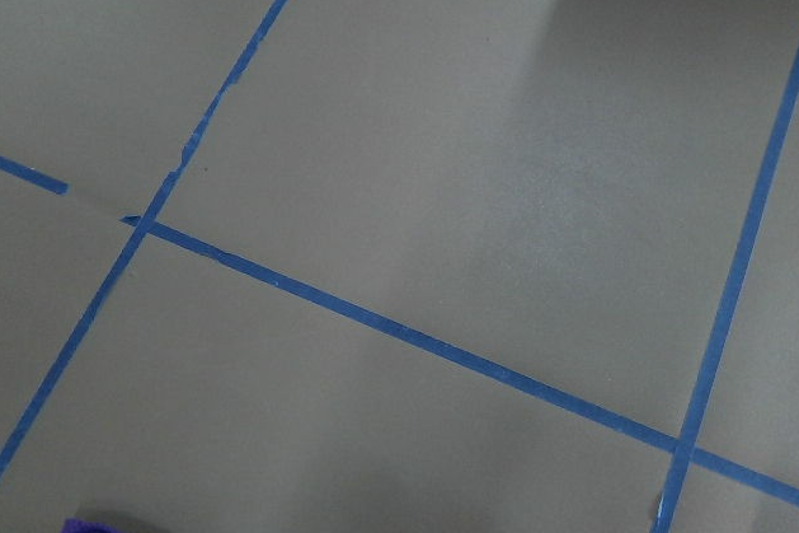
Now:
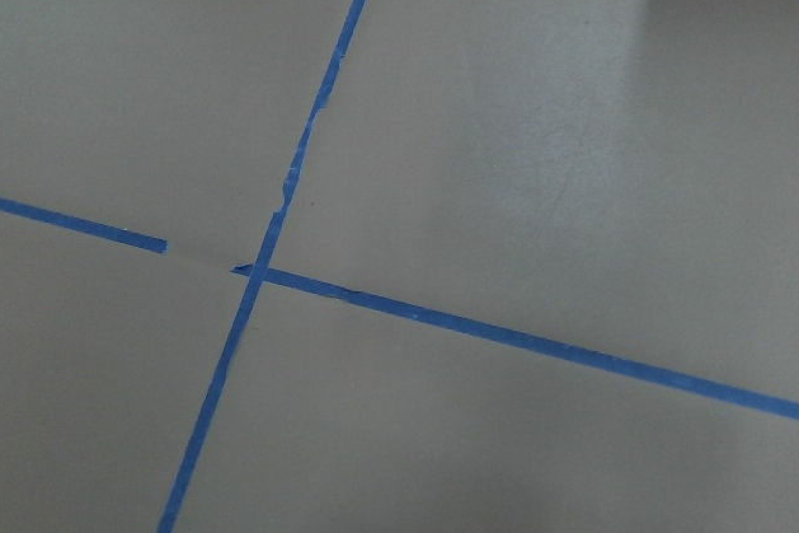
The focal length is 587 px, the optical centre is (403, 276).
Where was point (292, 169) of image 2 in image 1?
[194, 135]
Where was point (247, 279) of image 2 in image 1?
[132, 229]
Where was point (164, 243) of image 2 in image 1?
[65, 186]
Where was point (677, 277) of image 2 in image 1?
[519, 280]
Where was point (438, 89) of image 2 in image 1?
[341, 80]
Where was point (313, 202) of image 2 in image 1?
[206, 167]
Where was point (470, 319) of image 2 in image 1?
[325, 292]
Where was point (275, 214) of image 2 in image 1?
[170, 173]
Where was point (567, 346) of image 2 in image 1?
[407, 328]
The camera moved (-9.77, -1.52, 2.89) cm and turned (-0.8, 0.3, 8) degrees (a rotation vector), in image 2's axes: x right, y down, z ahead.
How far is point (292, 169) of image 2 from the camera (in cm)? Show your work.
Match in image 1: (194, 135)
Lens distortion: small
With the camera's turn undone = (194, 135) rotated by (0.8, -0.3, -8) degrees = (172, 157)
Shift in x = 172 - 292 = -120 px
Pixels from centre = 172 - 403 = -231 px
Depth = (focal length · move right - pixels from centre · move ahead) / shift = (587 · (-9.77) - (-231) · 2.89) / (-120) = (-5734.99 - (-667.59)) / (-120) = -5067.4 / (-120) = 42.2 cm
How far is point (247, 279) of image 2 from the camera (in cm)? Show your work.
Match in image 1: (132, 229)
Lens distortion: small
With the camera's turn undone = (132, 229) rotated by (0.8, -0.3, -8) degrees = (124, 259)
Shift in x = 124 - 247 = -123 px
Pixels from centre = 124 - 403 = -279 px
Depth = (focal length · move right - pixels from centre · move ahead) / shift = (587 · (-9.77) - (-279) · 2.89) / (-123) = (-5734.99 - (-806.31)) / (-123) = -4928.68 / (-123) = 40.1 cm
